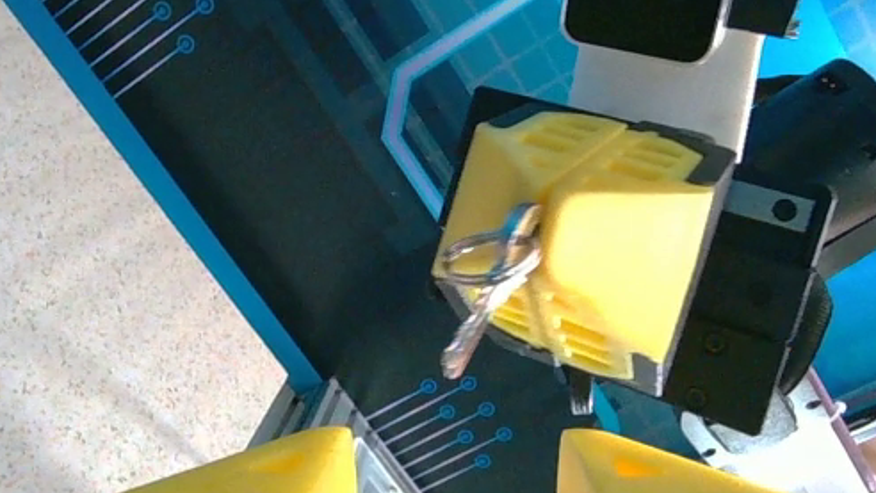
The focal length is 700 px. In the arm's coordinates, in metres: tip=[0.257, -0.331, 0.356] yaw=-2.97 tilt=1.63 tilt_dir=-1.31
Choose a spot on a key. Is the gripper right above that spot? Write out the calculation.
Key: at (515, 244)
Where the gripper would land: below the image
Error right in the image ~ -0.011 m
Error up in the image ~ 0.029 m
Image right, in the arm's axes = (cos(yaw), sin(yaw)) = (cos(-2.97), sin(-2.97)) = (-0.985, -0.171)
Image up, in the arm's axes = (-sin(yaw), cos(yaw)) = (0.171, -0.985)
Move = error right * image right + error up * image up = -0.011 * (-0.985, -0.171) + 0.029 * (0.171, -0.985) = (0.016, -0.027) m
Target = tip + move = (0.257, -0.331) + (0.016, -0.027) = (0.273, -0.358) m
Distance to move = sqrt(0.016**2 + (-0.027)**2) = 0.031 m
Lined up (within 0.02 m)? 0.031 >= 0.02, so no
